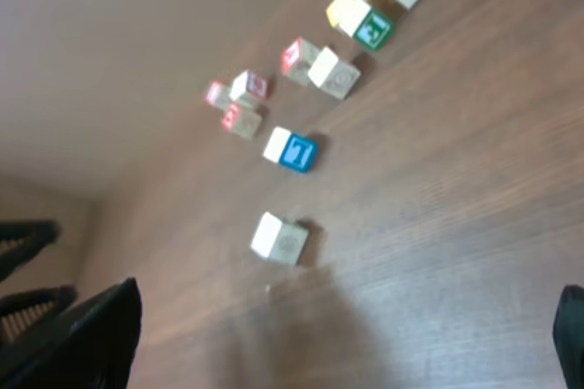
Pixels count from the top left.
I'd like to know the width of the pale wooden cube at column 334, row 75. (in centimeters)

About 3.9 cm.

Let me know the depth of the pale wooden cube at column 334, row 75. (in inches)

About 15.4 in.

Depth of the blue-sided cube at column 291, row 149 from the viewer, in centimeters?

About 39.8 cm.

